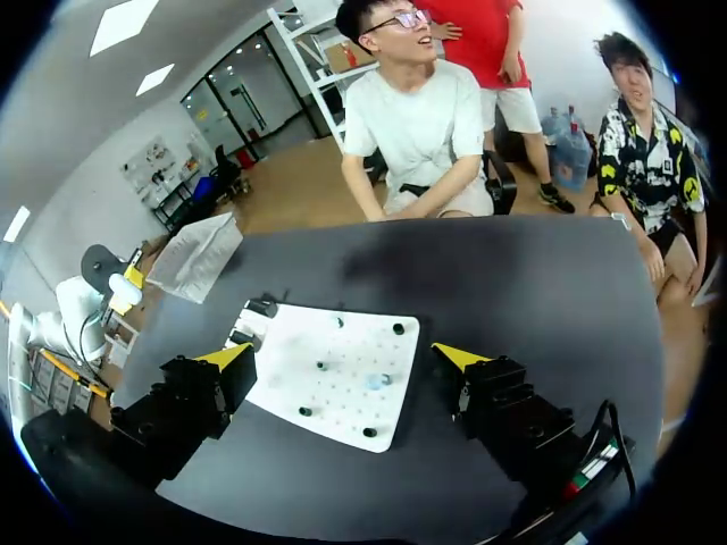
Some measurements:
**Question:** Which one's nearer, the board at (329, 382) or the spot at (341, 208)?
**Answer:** the board at (329, 382)

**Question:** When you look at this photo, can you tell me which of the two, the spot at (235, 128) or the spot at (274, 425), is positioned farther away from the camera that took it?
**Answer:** the spot at (235, 128)

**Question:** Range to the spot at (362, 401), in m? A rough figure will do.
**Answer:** 0.23 m

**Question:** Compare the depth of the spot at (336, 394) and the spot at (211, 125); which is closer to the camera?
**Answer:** the spot at (336, 394)

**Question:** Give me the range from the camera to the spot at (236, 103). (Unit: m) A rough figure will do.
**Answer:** 3.28 m

